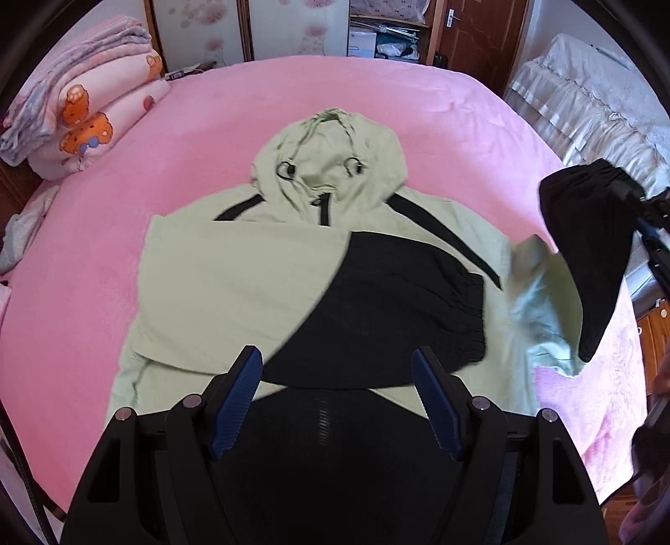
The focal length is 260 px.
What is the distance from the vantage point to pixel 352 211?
352 mm

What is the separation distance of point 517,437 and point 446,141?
60.5 centimetres

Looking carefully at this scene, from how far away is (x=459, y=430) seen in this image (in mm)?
62

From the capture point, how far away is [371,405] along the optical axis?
0.237 m

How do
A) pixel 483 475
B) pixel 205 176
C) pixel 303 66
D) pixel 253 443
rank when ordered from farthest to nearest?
pixel 303 66
pixel 205 176
pixel 253 443
pixel 483 475

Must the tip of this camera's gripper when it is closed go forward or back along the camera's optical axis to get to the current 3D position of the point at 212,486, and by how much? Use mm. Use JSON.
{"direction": "back", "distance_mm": 88}

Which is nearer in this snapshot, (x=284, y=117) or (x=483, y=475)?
(x=483, y=475)

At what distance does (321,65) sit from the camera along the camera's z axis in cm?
80.9

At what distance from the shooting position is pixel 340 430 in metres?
0.224

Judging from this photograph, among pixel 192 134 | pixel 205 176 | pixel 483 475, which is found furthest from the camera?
pixel 192 134

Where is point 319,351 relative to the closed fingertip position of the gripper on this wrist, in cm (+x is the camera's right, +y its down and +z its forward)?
(-1.4, 3.5, 13.0)

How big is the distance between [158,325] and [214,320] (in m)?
0.082

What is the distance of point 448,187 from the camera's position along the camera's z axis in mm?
397

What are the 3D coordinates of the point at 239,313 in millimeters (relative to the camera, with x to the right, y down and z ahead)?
(-107, 34, 281)

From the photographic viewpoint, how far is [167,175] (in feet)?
1.431

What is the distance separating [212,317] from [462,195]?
42.9 cm

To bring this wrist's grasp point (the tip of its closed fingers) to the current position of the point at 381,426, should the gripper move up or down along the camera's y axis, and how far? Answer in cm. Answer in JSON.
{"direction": "down", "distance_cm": 10.6}

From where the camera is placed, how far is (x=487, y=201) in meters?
0.388

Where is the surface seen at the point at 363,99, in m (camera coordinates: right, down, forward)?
(0.086, -0.532, 0.603)

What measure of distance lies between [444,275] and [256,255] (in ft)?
0.780

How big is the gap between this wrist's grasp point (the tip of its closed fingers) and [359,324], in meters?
0.145

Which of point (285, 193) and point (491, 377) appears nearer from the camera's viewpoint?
point (491, 377)

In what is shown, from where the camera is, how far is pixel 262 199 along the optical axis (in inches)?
14.22

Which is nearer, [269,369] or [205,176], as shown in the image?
[269,369]

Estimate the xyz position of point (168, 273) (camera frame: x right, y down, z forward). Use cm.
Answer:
(-22.7, -1.4, 30.2)

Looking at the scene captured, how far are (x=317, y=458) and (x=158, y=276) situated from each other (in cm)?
30.3

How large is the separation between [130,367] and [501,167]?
2.514 feet
